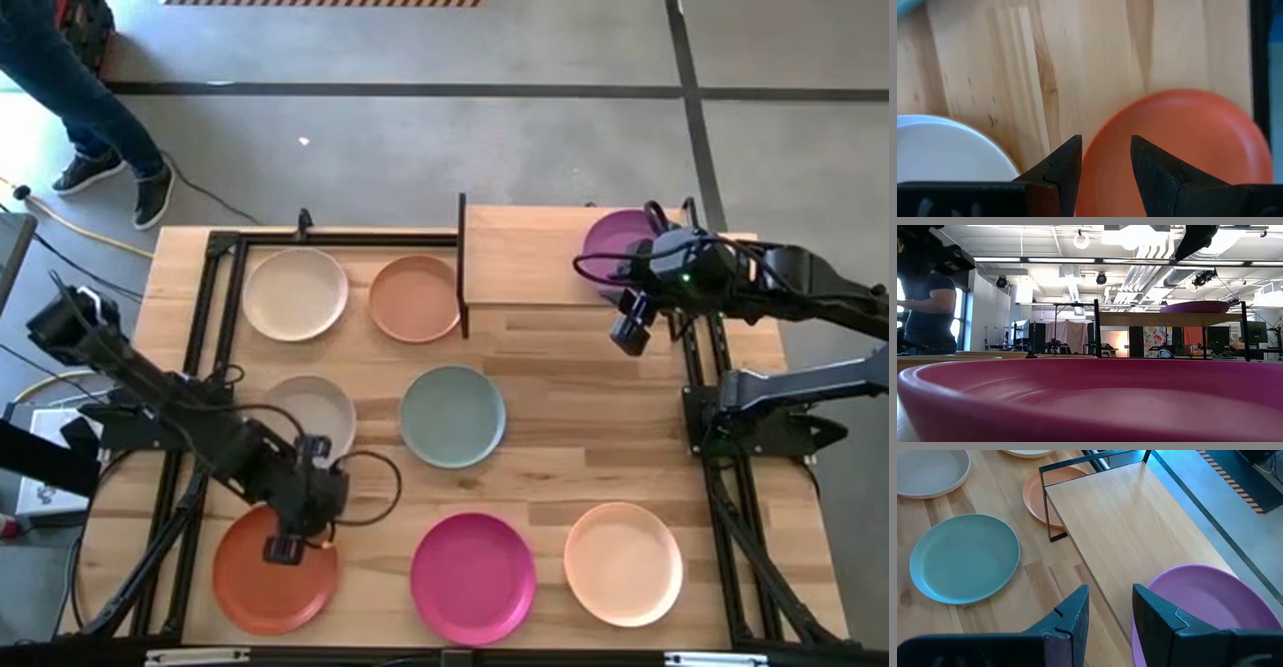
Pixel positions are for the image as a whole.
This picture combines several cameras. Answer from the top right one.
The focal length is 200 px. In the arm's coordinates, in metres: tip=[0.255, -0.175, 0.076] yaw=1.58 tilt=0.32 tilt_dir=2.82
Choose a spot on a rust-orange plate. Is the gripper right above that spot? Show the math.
Rust-orange plate: at (1180, 141)
Spot straight below the gripper: (1092, 123)
Error right in the picture ~ 0.097 m
Error up in the picture ~ -0.021 m
Picture right, in the arm's axes = (cos(yaw), sin(yaw)) = (cos(1.58), sin(1.58)) = (-0.009, 1.000)
Picture up, in the arm's axes = (-sin(yaw), cos(yaw)) = (-1.000, -0.009)
Move = error right * picture right + error up * picture up = 0.097 * (-0.009, 1.000) + (-0.021) * (-1.000, -0.009) = (0.020, 0.097) m
Goal = tip + move = (0.255, -0.175) + (0.020, 0.097) = (0.275, -0.078) m
Length of the move = sqrt(0.020**2 + 0.097**2) = 0.099 m
Lined up (within 0.02 m)? 0.099 >= 0.02, so no
